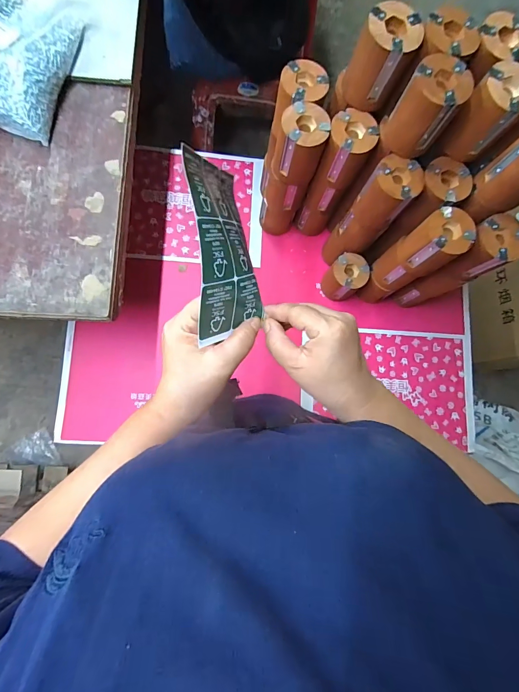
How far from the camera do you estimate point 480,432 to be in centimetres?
110.6

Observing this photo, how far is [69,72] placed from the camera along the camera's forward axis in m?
0.572

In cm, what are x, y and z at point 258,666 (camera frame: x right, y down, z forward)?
(0.0, 11.0, 11.8)

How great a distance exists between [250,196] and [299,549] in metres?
0.825

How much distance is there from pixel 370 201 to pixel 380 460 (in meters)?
0.501

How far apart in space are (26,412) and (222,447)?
1216 mm

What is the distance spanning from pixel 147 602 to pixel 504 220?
671 millimetres

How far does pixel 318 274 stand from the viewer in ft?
2.719

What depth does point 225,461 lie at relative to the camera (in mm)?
202

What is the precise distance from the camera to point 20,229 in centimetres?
54.4

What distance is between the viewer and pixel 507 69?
465 mm

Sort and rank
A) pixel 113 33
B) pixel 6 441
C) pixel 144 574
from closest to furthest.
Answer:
1. pixel 144 574
2. pixel 113 33
3. pixel 6 441

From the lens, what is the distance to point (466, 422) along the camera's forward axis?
0.806 meters

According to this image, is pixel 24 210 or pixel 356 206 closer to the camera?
pixel 24 210

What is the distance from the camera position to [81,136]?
57.9cm

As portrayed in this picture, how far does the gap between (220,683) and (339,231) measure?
721 millimetres

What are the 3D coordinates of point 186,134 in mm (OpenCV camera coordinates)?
(-286, -831, 1353)

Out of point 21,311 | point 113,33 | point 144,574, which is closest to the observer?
point 144,574

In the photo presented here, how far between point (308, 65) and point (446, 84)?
8.66 inches

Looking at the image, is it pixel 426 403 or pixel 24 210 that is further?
pixel 426 403

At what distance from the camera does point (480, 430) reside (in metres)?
1.111

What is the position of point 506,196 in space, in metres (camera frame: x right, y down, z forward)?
(0.371, -0.226, 0.517)

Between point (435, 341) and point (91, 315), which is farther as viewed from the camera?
point (435, 341)
